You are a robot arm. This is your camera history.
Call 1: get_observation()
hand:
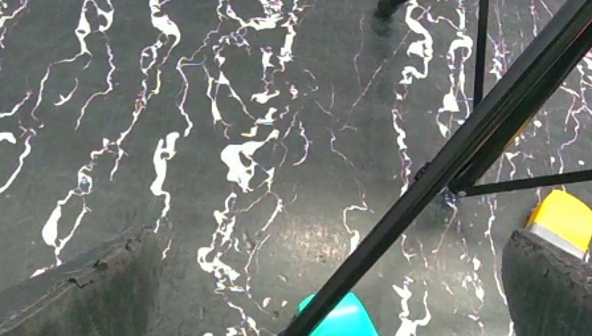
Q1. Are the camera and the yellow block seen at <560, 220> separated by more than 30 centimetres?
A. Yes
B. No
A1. A. Yes

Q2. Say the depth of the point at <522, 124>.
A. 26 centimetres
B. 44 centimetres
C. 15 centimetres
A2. A. 26 centimetres

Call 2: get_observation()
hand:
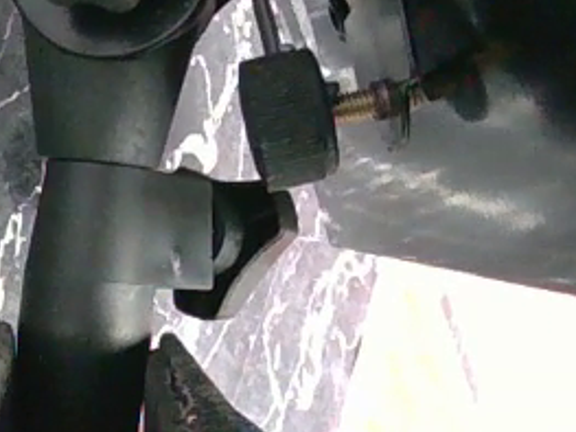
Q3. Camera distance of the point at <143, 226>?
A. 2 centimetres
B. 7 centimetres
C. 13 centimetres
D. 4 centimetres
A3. C. 13 centimetres

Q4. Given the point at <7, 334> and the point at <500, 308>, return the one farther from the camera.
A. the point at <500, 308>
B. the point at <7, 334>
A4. A. the point at <500, 308>

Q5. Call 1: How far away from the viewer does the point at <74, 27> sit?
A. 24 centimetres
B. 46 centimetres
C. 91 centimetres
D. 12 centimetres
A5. B. 46 centimetres

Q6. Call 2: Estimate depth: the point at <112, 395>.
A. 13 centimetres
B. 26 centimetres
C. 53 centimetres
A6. A. 13 centimetres

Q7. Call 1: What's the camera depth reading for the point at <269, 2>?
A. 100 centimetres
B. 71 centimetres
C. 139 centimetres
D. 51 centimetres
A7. D. 51 centimetres

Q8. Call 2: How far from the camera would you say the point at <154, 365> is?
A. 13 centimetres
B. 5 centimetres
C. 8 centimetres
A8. A. 13 centimetres

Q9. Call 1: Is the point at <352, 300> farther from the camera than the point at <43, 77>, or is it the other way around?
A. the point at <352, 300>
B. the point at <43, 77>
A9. B. the point at <43, 77>

